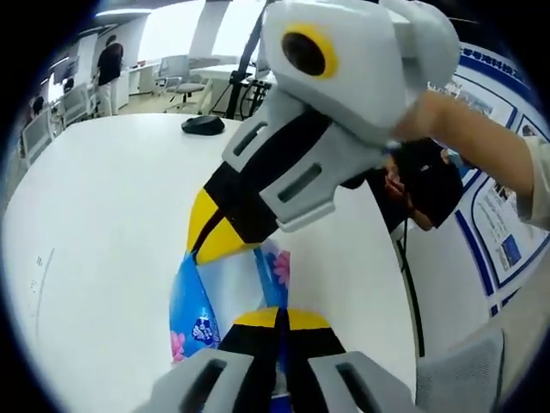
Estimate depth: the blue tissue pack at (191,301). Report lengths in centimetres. ~10 cm
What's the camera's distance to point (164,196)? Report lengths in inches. ~8 in
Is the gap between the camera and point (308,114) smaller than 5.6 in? Yes
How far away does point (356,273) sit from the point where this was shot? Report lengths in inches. ~9 in
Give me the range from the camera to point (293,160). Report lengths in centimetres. ~9 cm
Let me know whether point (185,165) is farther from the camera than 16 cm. Yes
